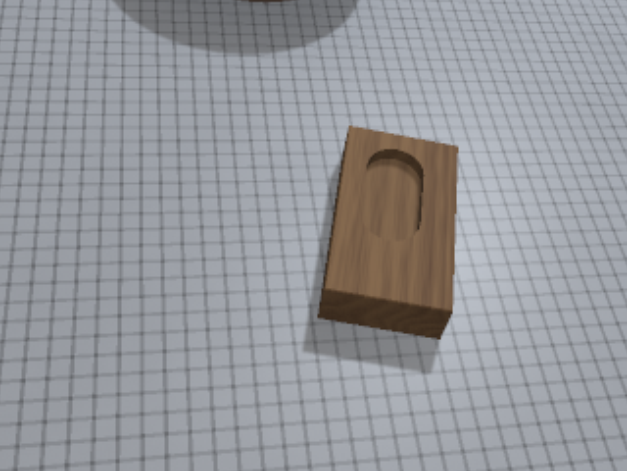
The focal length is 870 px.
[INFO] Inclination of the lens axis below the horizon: 53 deg
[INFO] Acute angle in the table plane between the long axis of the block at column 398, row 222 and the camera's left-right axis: 82 deg
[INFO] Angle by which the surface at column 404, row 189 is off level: 0 deg
